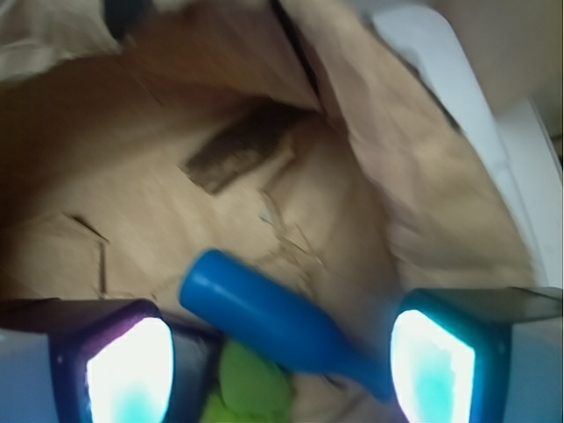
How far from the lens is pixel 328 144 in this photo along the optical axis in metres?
0.157

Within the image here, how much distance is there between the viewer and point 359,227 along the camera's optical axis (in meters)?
0.157

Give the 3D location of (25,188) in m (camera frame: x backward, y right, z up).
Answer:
(-0.156, -0.139, 0.016)

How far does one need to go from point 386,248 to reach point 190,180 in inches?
4.47

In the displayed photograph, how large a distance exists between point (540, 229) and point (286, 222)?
14.9 cm

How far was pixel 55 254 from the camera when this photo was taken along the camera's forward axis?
161mm

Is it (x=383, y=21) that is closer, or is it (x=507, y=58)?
(x=507, y=58)

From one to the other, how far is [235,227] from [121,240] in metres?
0.065

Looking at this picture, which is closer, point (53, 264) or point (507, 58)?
point (507, 58)

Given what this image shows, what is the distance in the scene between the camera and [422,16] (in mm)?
162

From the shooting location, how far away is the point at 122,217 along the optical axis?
16.1cm

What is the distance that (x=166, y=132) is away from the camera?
6.27 inches

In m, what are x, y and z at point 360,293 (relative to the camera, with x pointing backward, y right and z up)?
(-0.156, 0.050, -0.042)

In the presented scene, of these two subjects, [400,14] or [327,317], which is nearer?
[327,317]

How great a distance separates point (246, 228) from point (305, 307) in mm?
53

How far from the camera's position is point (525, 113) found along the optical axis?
0.519 feet

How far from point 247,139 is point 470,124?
12.6 cm

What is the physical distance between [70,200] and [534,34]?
247 millimetres

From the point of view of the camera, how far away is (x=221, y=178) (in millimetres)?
152

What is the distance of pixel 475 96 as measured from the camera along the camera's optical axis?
0.158m

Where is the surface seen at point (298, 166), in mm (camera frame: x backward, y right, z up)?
(-159, 16, 27)
